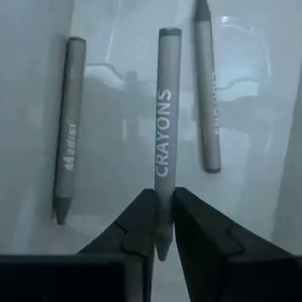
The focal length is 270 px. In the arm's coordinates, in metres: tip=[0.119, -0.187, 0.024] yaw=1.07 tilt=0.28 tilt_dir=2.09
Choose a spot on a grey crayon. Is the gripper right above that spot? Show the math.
Grey crayon: pixel (163, 133)
Going straight down, the gripper lands at: (147, 179)
Error right in the picture ≈ -0.004 m
Error up in the picture ≈ 0.026 m
Picture right, in the arm's axes = (cos(yaw), sin(yaw)) = (cos(1.07), sin(1.07)) = (0.480, 0.877)
Picture up, in the arm's axes = (-sin(yaw), cos(yaw)) = (-0.877, 0.480)
Move = error right × picture right + error up × picture up = -0.004 × (0.480, 0.877) + 0.026 × (-0.877, 0.480) = (-0.025, 0.009) m
Target = tip + move = (0.119, -0.187) + (-0.025, 0.009) = (0.094, -0.178) m
Distance to move = √((-0.025)² + 0.009²) = 0.027 m
Lined up (within 0.02 m)? 0.027 ≥ 0.02, so no
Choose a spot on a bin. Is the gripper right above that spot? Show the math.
Bin: pixel (262, 100)
Going straight down, the gripper lands at: (147, 179)
Error right in the picture ≈ 0.064 m
Error up in the picture ≈ 0.042 m
Picture right, in the arm's axes = (cos(yaw), sin(yaw)) = (cos(1.07), sin(1.07)) = (0.480, 0.877)
Picture up, in the arm's axes = (-sin(yaw), cos(yaw)) = (-0.877, 0.480)
Move = error right × picture right + error up × picture up = 0.064 × (0.480, 0.877) + 0.042 × (-0.877, 0.480) = (-0.006, 0.076) m
Target = tip + move = (0.119, -0.187) + (-0.006, 0.076) = (0.113, -0.111) m
Distance to move = √((-0.006)² + 0.076²) = 0.076 m
Lined up (within 0.02 m)? 0.076 ≥ 0.02, so no
